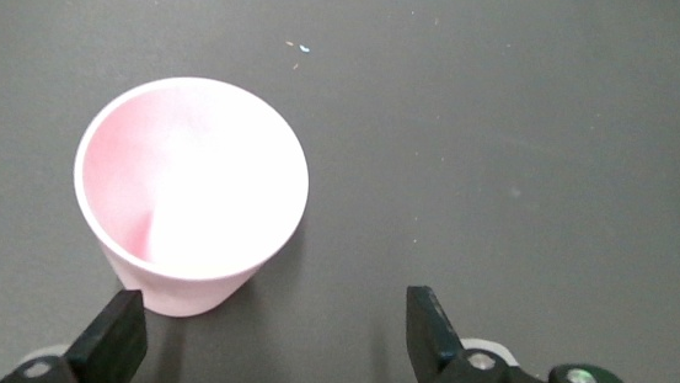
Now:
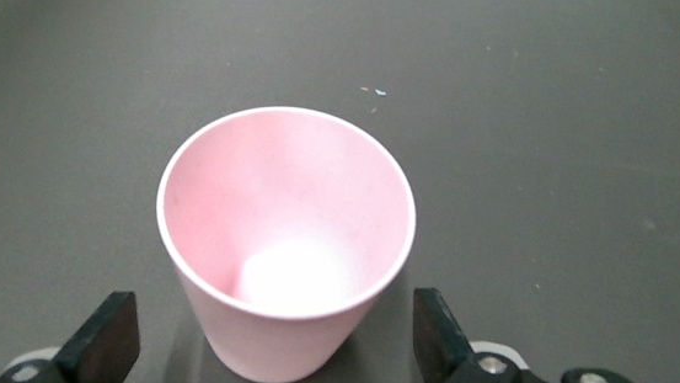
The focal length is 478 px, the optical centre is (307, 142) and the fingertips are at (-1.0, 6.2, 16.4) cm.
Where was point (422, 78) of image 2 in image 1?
[346, 37]
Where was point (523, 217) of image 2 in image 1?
[414, 179]
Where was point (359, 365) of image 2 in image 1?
[256, 301]
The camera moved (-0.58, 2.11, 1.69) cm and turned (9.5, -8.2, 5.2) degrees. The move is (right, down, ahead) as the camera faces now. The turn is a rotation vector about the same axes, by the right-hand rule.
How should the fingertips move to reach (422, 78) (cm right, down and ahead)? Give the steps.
Match in image 1: (346, 37)
Lens distortion: small
Without the rotation = (346, 37) rotated by (-9.5, 8.2, -5.2) degrees = (408, 110)
Disparity in y = 110 - 78 = 32 px
Pixels from centre = 110 - 142 = -32 px
Depth = (focal length * move down - pixels from centre * move ahead) / disparity = (478 * 2.11 - (-32) * 1.69) / 32 = (1008.58 - (-54.08)) / 32 = 1062.66 / 32 = 33.2 cm
Right of the camera = (x - centre x) * depth / focal length = (422 - 307) * 33.2 / 478 = 8.0 cm
Down from the camera = (y - centre y) * depth / focal length = (78 - 142) * 33.2 / 478 = -4.4 cm
From the fingertips = (right, down, depth) - fingertips = (8.0, -4.4, 33.2) - (-1.0, 6.2, 16.4) = (9.0, -10.6, 16.8) cm
Between the fingers? no
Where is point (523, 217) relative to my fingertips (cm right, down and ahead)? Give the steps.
Match in image 1: (414, 179)
Lens distortion: small
Without the rotation = (414, 179) rotated by (-9.5, 8.2, -5.2) degrees = (500, 250)
Disparity in y = 250 - 217 = 33 px
Pixels from centre = 250 - 142 = 108 px
Depth = (focal length * move down - pixels from centre * move ahead) / disparity = (478 * 2.11 - 108 * 1.69) / 33 = (1008.58 - 182.52) / 33 = 826.06 / 33 = 25.0 cm
Right of the camera = (x - centre x) * depth / focal length = (523 - 307) * 25.0 / 478 = 11.3 cm
Down from the camera = (y - centre y) * depth / focal length = (217 - 142) * 25.0 / 478 = 3.9 cm
From the fingertips = (right, down, depth) - fingertips = (11.3, 3.9, 25.0) - (-1.0, 6.2, 16.4) = (12.3, -2.3, 8.6) cm
Between the fingers? no
